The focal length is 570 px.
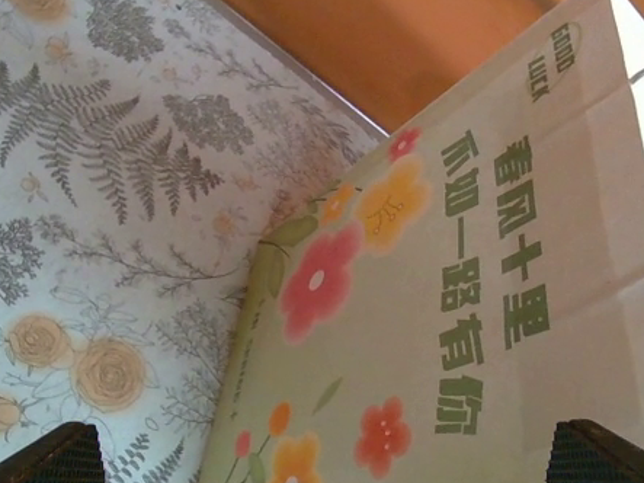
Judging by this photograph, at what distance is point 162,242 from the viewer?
358mm

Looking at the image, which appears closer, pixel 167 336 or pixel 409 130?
pixel 409 130

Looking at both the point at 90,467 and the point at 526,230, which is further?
the point at 526,230

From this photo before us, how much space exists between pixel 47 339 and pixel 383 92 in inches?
15.69

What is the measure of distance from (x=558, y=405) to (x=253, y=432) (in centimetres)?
16.9

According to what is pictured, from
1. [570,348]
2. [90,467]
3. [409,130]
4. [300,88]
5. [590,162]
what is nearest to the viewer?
[90,467]

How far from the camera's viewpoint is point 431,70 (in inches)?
21.41

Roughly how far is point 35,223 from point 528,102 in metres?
0.259

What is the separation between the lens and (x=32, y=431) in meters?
0.270

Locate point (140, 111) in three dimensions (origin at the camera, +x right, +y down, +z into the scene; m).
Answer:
(-0.124, -0.089, 0.387)

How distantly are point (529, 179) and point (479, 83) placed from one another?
0.075m

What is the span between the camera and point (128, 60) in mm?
398

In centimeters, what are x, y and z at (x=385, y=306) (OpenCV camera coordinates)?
(2.7, 2.8, 24.2)

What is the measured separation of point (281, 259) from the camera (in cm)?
35.4

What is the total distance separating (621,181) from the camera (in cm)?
16.9

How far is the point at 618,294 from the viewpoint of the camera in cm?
15.3

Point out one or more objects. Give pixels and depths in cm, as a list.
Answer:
- bag (461, 342): 19.9 cm

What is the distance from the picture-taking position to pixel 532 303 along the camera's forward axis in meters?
0.180
